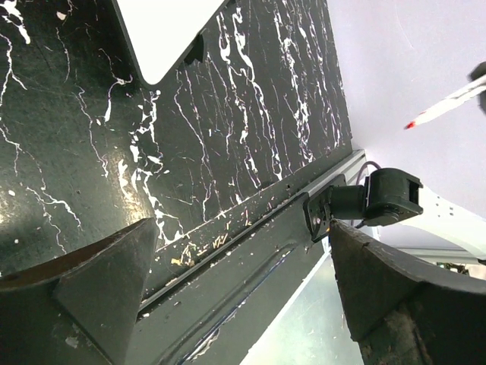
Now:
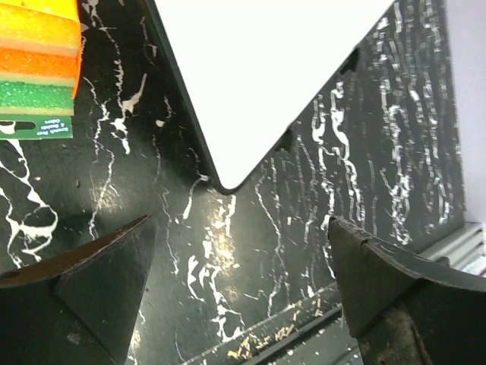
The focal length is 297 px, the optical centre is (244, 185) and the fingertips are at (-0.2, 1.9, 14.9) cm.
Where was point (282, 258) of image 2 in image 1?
[209, 167]
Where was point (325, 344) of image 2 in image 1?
[257, 245]
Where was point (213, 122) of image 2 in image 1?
out of view
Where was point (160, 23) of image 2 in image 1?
out of view
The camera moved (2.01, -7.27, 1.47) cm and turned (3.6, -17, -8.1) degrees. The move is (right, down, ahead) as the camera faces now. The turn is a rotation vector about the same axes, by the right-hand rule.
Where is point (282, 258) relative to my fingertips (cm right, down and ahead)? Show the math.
In image 1: (209, 167)
Lens distortion: small
Corrected for the turn = (209, 167) rotated by (-3.6, 17, 8.1) degrees = (299, 187)
Parallax in y = 187 - 258 = -71 px
Pixels from centre = 187 - 185 = 2 px
Depth = (focal length * move down - pixels from centre * move ahead) / parallax = (297 * (-7.27) - 2 * 1.47) / (-71) = (-2159.19 - 2.94) / (-71) = -2162.13 / (-71) = 30.5 cm
Right of the camera = (x - centre x) * depth / focal length = (282 - 244) * 30.5 / 297 = 3.9 cm
Down from the camera = (y - centre y) * depth / focal length = (258 - 185) * 30.5 / 297 = 7.5 cm
From the fingertips = (right, down, depth) - fingertips = (3.9, 7.5, 30.5) - (-0.2, 1.9, 14.9) = (4.1, 5.6, 15.6) cm
Between the fingers? no
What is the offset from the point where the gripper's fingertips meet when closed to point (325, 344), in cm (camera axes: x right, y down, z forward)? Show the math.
In image 1: (257, 245)
Lens distortion: small
Corrected for the turn = (257, 245) rotated by (-3.6, 17, 8.1) degrees = (339, 277)
Parallax in y = 277 - 344 = -67 px
Pixels from centre = 277 - 185 = 92 px
Depth = (focal length * move down - pixels from centre * move ahead) / parallax = (297 * (-7.27) - 92 * 1.47) / (-67) = (-2159.19 - 135.24) / (-67) = -2294.43 / (-67) = 34.2 cm
Right of the camera: about 9.5 cm
Down from the camera: about 18.4 cm
From the fingertips = (right, down, depth) - fingertips = (9.5, 18.4, 34.2) - (-0.2, 1.9, 14.9) = (9.7, 16.5, 19.3) cm
Between the fingers? no
